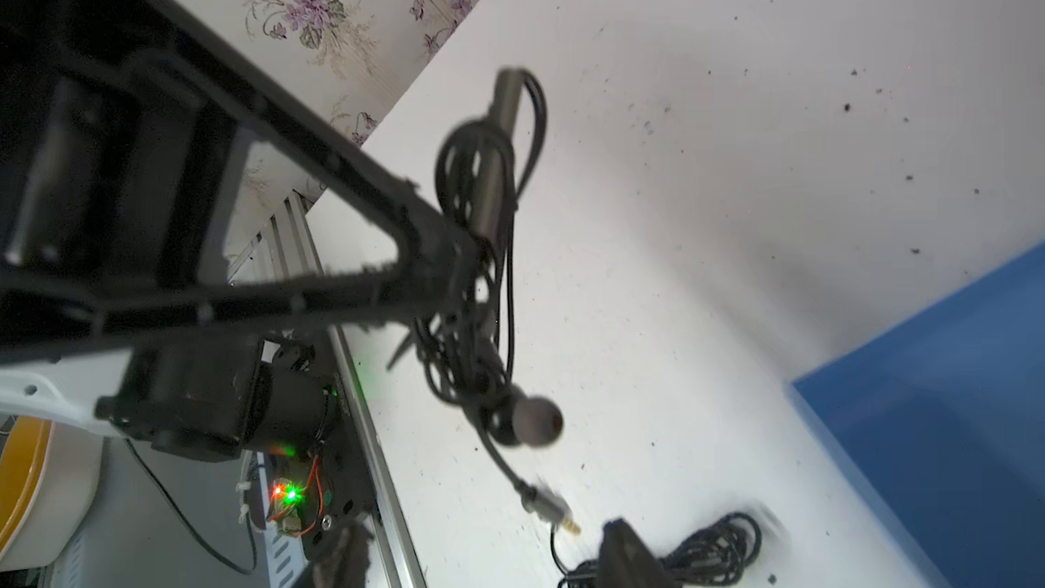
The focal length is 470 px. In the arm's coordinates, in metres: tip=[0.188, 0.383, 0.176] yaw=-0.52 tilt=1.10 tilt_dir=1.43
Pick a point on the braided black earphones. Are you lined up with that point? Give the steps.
Braided black earphones: pixel (704, 551)
Where the gripper would land, going straight down: (691, 558)
Error right in the image ≈ 0.008 m
Error up in the image ≈ 0.002 m
Image right, in the arm's axes = (cos(yaw), sin(yaw)) = (cos(-0.52), sin(-0.52)) = (0.868, -0.497)
Image up, in the arm's axes = (-sin(yaw), cos(yaw)) = (0.497, 0.868)
Move = error right * image right + error up * image up = 0.008 * (0.868, -0.497) + 0.002 * (0.497, 0.868) = (0.008, -0.002) m
Goal = tip + move = (0.188, 0.383) + (0.008, -0.002) = (0.196, 0.381) m
Length of the move = sqrt(0.008^2 + (-0.002)^2) = 0.008 m
Lined up (within 0.02 m)? 0.008 < 0.02, so yes
